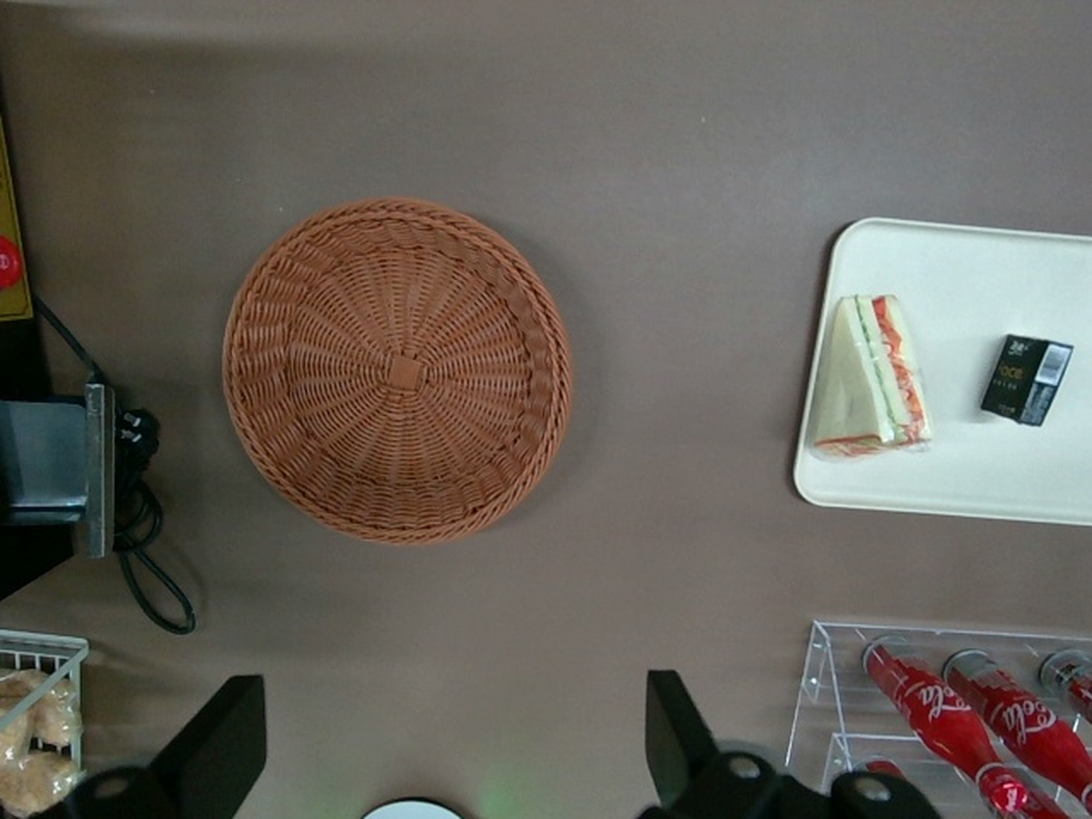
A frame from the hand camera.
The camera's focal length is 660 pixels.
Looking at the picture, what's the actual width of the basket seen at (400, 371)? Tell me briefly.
It's about 287 millimetres across.

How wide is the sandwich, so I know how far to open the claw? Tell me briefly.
About 85 millimetres across.

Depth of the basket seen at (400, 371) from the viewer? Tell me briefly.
Looks like 590 millimetres.

